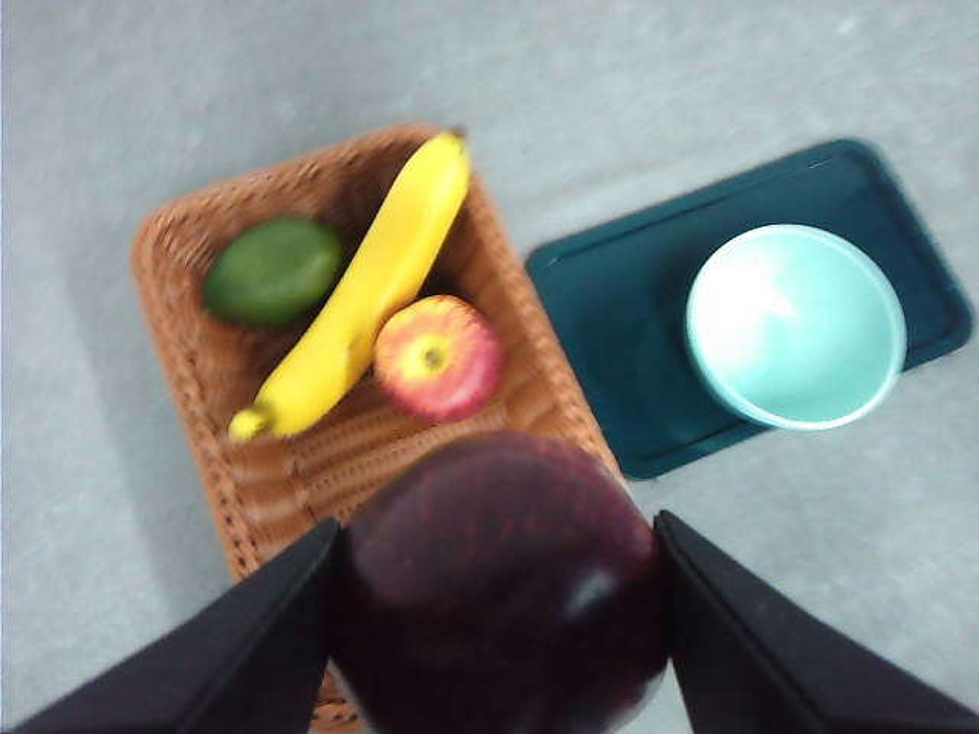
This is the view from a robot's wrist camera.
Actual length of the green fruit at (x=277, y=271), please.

Approximately 84 millimeters.

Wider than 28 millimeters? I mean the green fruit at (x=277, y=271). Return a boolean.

True

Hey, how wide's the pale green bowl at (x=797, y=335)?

Approximately 124 millimeters.

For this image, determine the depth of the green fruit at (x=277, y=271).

Approximately 385 millimeters.

